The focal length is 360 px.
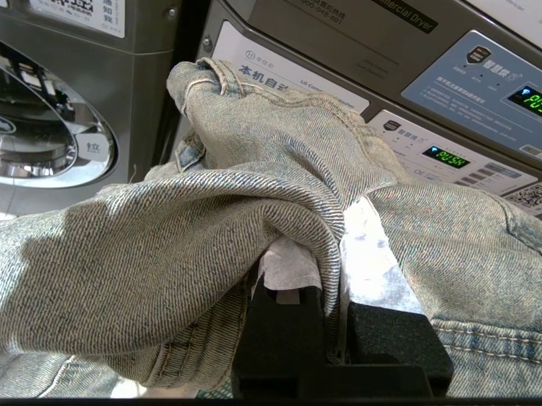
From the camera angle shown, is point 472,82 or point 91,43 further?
point 91,43

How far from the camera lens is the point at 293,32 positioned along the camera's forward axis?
1.249 ft

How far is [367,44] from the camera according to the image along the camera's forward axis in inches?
14.65

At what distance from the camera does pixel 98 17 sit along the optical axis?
0.44 m

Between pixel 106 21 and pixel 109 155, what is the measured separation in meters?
0.34

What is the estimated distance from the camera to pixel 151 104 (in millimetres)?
603

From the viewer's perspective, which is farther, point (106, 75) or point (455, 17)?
point (106, 75)

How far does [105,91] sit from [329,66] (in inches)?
13.69

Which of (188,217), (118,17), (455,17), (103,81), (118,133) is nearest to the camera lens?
(188,217)

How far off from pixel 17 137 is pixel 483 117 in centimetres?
78.6

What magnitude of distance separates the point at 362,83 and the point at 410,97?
0.06 meters

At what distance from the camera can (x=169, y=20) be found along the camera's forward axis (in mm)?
456

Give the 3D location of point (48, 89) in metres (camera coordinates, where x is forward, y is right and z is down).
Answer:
(0.572, -0.336, -0.171)

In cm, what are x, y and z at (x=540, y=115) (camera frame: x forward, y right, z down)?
(41.1, 31.4, -10.2)

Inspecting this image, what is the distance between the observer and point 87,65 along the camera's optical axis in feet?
1.68

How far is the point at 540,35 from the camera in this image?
323mm

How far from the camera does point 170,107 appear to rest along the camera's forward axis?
630mm

